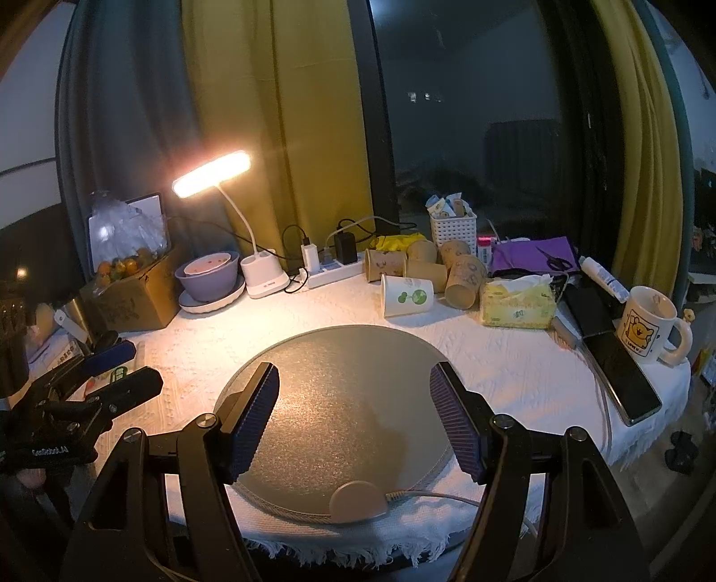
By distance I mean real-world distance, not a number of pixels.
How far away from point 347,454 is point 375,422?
49 millimetres

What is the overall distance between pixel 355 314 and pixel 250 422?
414mm

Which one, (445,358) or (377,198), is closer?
(445,358)

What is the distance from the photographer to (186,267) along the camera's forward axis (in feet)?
1.897

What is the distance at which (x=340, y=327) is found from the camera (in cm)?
45.7

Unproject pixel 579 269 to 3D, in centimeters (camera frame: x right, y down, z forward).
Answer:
(44.6, -4.7, 41.3)

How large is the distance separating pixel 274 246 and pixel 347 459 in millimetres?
519

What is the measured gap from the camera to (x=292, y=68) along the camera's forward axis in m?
0.431

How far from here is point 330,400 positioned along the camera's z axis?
1.036 feet

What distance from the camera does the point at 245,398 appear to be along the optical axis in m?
0.087

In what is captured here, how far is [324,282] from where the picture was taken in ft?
2.022

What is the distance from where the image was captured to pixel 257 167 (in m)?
0.533

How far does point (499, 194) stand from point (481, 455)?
0.905 metres

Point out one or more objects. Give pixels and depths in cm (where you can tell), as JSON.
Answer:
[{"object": "phone", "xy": [622, 380]}, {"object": "white basket", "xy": [454, 230], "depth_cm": 56.3}, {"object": "tissue pack", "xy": [517, 304], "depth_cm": 35.7}, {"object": "lit desk lamp", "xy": [264, 277], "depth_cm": 62.7}, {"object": "power strip", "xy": [331, 268], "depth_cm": 62.5}, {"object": "plate", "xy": [214, 304], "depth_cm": 54.9}]

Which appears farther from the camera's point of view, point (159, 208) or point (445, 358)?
point (159, 208)

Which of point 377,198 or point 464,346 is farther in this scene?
point 377,198

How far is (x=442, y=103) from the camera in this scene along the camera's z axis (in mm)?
606

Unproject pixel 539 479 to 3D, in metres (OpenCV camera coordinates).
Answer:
(0.177, 0.178, 0.174)
